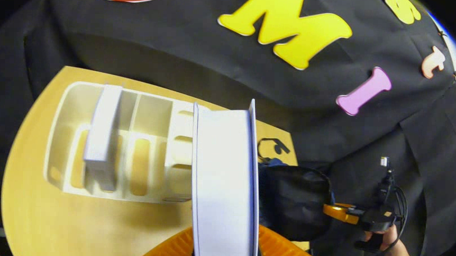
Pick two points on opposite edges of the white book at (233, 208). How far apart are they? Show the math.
Real span ≈ 4.1 cm
Edge pixels: (192, 209), (258, 208)
Span in the image = √((258 − 192)² + (209 − 208)²) = 66 px
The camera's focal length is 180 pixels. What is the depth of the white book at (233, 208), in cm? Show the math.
Distance = focal length × real span ÷ span in the image = 180 × 4.1 ÷ 66 = 11.2 cm
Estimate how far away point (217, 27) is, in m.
0.387
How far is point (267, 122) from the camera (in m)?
0.847
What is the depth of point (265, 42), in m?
0.436
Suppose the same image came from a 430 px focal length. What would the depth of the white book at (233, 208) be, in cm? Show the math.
Distance = focal length × real span ÷ span in the image = 430 × 4.1 ÷ 66 = 26.7 cm
